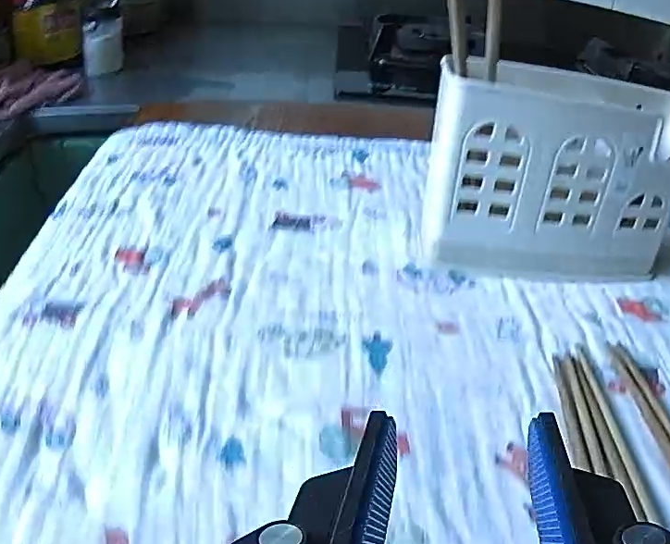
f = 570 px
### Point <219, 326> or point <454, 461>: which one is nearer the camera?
Point <454, 461> is nearer.

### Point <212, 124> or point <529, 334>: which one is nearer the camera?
Point <529, 334> is nearer.

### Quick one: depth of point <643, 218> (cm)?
Roughly 37.8 centimeters from the viewpoint.

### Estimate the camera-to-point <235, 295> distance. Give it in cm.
Estimated at 38.0 centimeters.

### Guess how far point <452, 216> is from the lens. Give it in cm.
It's roughly 38.9 centimeters from the lens.

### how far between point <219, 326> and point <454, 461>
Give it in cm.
Around 16.6 centimeters.

